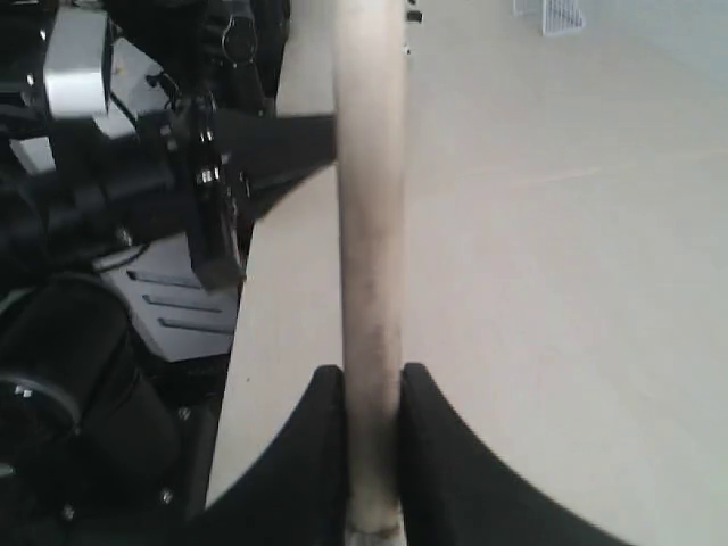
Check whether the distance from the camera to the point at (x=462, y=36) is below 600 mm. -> No.
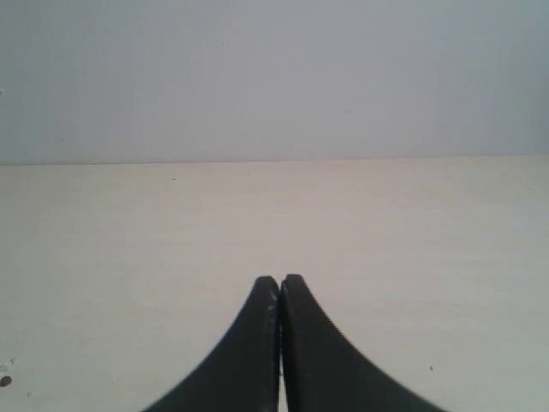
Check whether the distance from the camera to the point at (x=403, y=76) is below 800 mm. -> Yes.
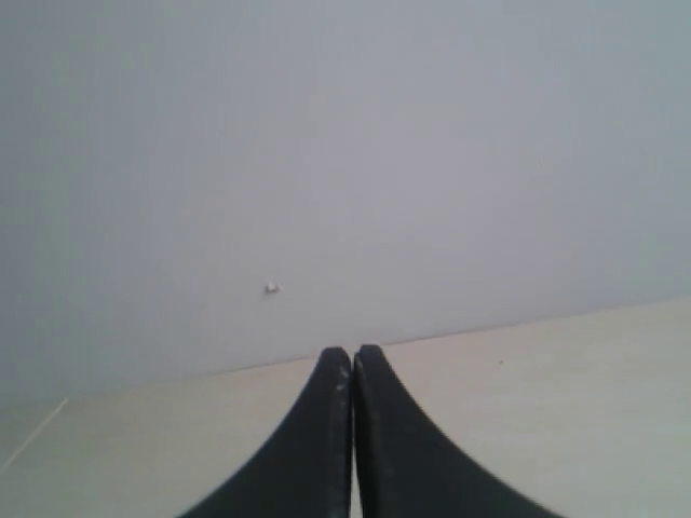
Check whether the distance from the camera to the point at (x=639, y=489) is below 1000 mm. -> Yes.
